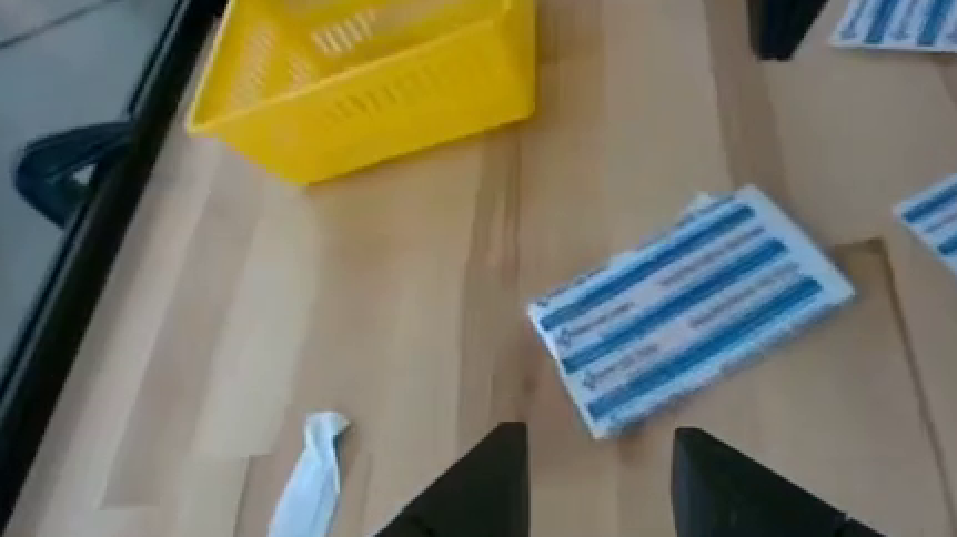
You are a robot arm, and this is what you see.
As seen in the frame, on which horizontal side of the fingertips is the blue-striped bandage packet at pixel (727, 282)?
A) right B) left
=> A
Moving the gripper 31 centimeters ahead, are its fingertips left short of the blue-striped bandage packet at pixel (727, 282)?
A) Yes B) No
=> B
